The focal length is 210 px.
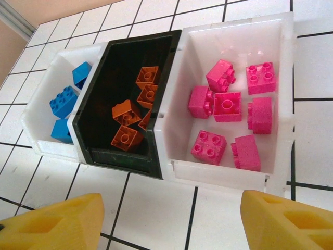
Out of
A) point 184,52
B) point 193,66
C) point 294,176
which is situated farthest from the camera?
point 193,66

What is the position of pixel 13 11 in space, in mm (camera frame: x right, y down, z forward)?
(-475, -358, 634)

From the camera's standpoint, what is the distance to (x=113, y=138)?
317 millimetres

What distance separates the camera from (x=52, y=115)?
0.352 m

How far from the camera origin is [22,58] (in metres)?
0.598

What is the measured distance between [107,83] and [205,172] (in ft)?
0.623

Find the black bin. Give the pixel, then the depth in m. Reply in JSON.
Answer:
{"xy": [122, 161], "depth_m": 0.257}

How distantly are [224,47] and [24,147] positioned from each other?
1.357 feet

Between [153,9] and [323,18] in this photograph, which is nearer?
[323,18]

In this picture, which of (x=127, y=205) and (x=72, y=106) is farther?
(x=72, y=106)

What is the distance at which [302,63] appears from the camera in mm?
260

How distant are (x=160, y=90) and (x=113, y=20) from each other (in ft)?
1.180

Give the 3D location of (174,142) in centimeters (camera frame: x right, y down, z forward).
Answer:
(0.9, 1.6, 22.8)

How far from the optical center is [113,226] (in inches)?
10.44

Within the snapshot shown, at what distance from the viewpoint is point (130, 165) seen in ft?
0.829

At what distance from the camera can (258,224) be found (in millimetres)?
76

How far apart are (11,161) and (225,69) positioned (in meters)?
0.438

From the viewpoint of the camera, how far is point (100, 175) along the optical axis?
0.309 metres
